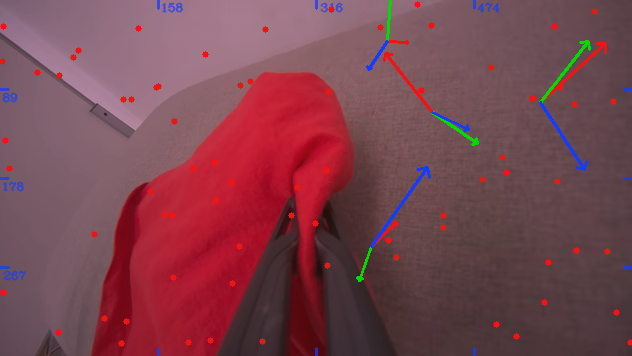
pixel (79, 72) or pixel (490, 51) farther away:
pixel (79, 72)
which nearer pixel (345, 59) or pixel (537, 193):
pixel (537, 193)
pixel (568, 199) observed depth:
9.8 cm
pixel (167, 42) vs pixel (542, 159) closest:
pixel (542, 159)
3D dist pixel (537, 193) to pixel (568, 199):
1.1 cm
